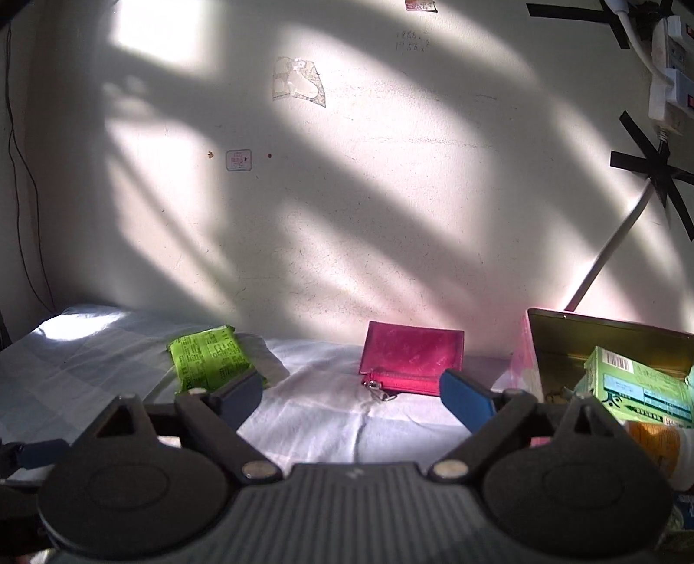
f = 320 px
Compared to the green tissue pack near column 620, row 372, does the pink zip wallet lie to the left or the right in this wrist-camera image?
left
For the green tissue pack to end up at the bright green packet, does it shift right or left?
left
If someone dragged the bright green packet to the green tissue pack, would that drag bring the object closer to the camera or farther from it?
closer
